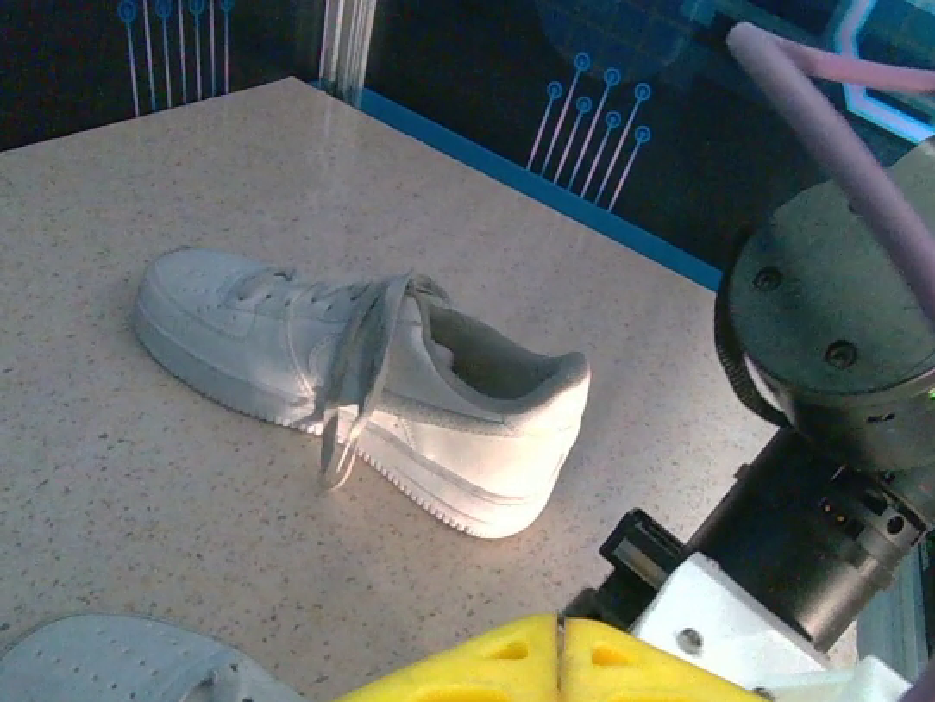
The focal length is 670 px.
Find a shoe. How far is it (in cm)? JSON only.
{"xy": [466, 418], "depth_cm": 34.2}
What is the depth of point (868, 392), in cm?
14.0
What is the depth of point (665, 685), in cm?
7.2
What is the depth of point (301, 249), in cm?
53.4
